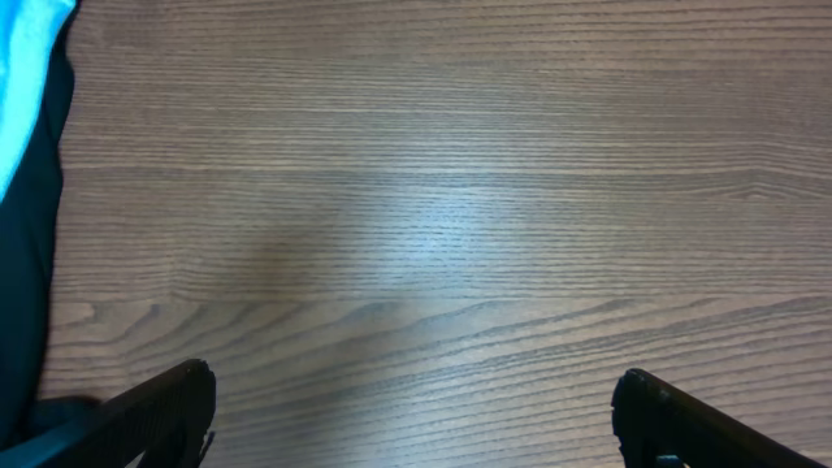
Tell the distance of the fingers tips to the black garment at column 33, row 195. Answer in cm. Answer: 29.6 cm.
